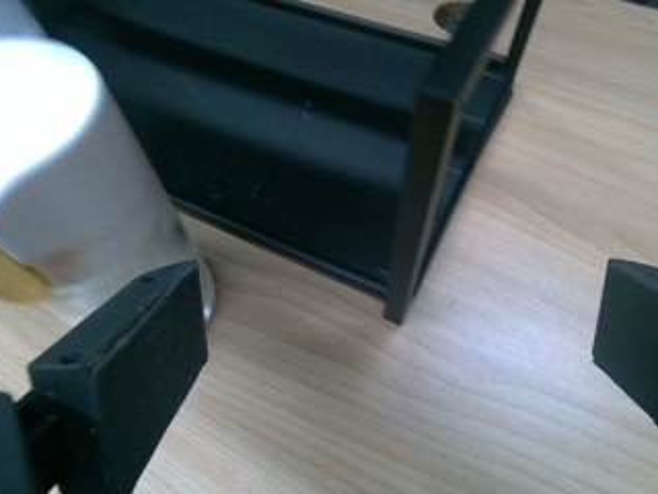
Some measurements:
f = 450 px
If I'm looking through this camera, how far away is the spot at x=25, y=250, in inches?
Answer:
approx. 4.6 inches
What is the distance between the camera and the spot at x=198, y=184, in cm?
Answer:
approx. 25.5 centimeters
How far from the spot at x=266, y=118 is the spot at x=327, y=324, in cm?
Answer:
approx. 13.8 centimeters
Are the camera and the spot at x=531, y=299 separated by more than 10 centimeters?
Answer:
yes
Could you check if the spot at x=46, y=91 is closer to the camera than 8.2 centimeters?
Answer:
no
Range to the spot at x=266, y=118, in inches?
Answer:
approx. 11.1 inches
